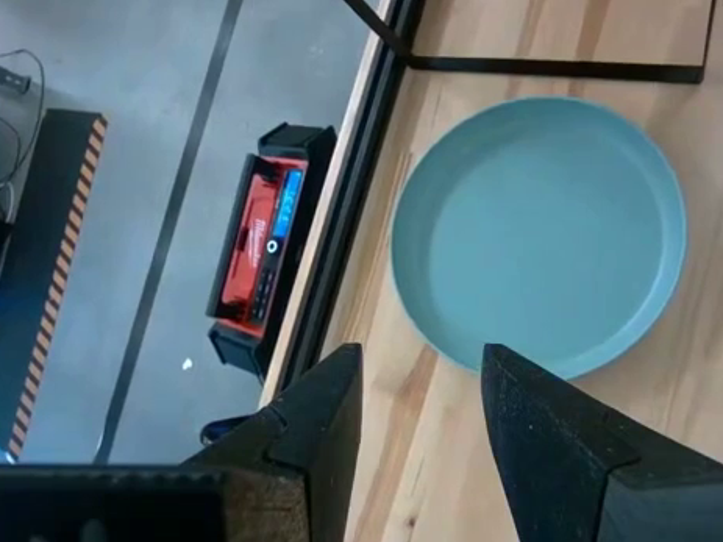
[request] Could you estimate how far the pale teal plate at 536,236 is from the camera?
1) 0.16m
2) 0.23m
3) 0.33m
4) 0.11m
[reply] 3
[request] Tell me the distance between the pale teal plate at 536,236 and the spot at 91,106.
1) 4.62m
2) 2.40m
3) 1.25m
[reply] 2
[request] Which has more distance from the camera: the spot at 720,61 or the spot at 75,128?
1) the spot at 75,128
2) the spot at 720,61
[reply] 1
